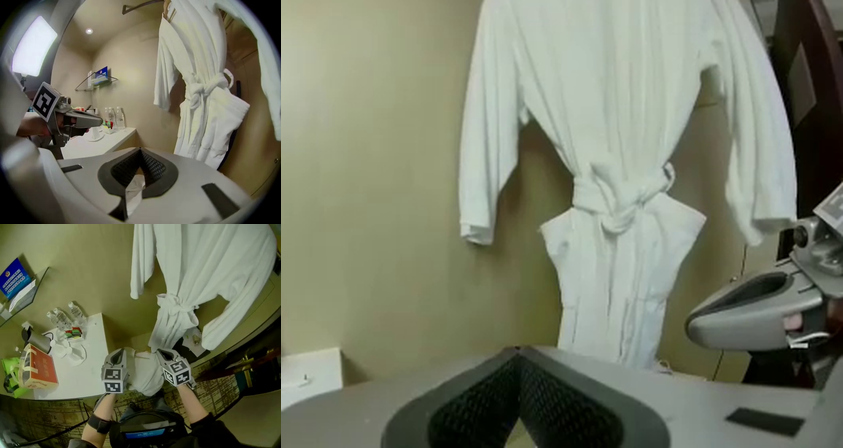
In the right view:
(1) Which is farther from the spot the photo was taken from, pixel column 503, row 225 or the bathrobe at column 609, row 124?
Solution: Pixel column 503, row 225.
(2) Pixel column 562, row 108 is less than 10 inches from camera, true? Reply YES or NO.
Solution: NO.
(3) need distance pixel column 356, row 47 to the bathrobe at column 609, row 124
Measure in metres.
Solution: 0.471 metres.
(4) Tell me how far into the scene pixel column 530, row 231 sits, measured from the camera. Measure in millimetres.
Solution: 621 millimetres.
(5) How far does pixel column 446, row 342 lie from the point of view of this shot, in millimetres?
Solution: 459 millimetres.
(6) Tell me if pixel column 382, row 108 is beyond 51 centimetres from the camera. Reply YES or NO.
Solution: NO.
